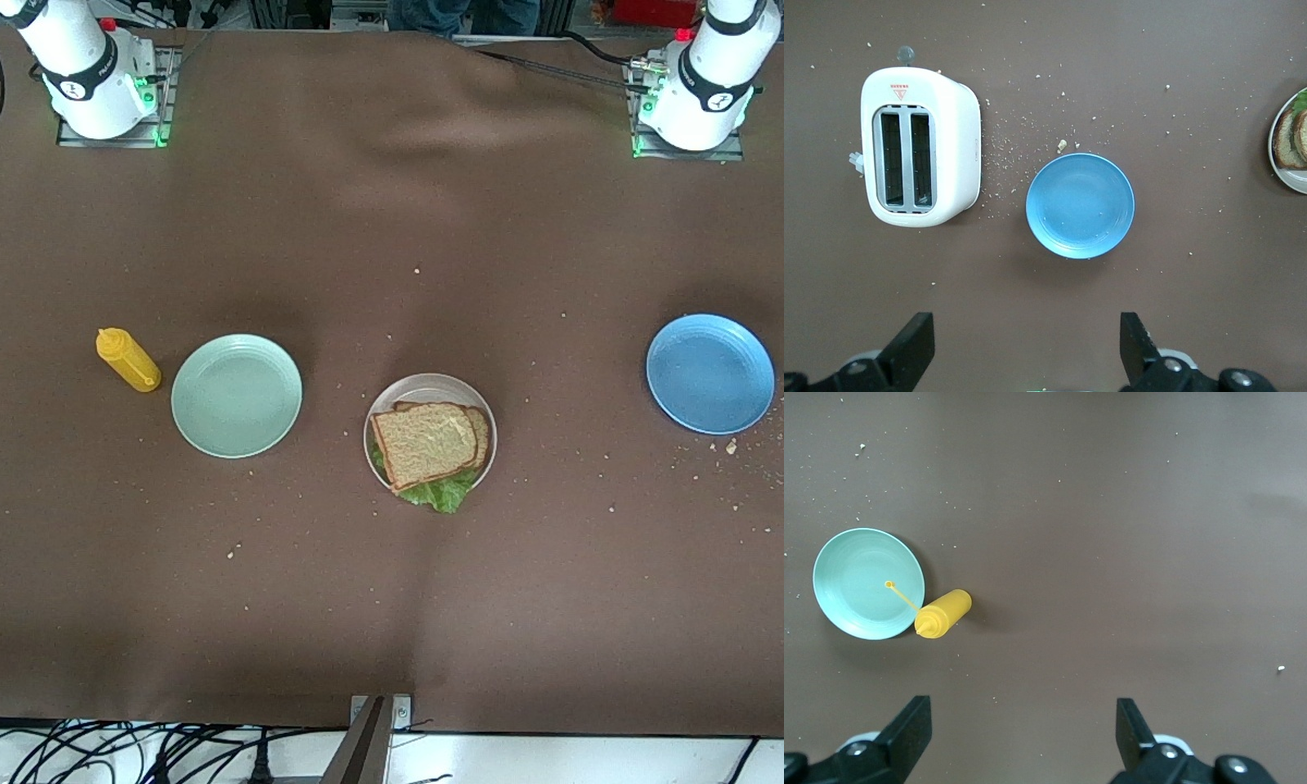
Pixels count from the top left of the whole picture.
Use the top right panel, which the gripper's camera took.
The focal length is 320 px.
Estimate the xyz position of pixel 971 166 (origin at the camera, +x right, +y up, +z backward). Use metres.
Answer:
(-0.125, 0.054, -0.518)

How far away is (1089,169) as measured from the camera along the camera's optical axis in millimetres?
574

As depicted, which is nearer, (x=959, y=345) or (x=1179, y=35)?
(x=1179, y=35)

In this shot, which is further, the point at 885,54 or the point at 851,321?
the point at 851,321

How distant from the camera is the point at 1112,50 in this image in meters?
0.55

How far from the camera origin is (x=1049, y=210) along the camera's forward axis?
23.47 inches

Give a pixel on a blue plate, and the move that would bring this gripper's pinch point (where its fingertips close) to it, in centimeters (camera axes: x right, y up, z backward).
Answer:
[1081,205], offset (7.2, 5.1, -42.9)

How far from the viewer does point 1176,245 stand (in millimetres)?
606

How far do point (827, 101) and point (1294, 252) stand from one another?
0.92 metres

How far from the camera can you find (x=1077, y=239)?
60.5cm

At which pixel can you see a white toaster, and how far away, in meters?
(921, 146), 0.447 meters

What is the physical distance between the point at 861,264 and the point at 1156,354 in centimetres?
67.0

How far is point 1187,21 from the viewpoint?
1.755ft

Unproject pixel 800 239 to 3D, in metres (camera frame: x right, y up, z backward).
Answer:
(-0.495, -0.079, -0.627)

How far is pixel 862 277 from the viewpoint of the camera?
2.095ft

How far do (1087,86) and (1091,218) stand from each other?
24.0 centimetres

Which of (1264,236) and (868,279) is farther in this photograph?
(868,279)

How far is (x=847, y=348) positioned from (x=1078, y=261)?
1.738 ft

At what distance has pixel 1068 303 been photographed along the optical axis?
635mm
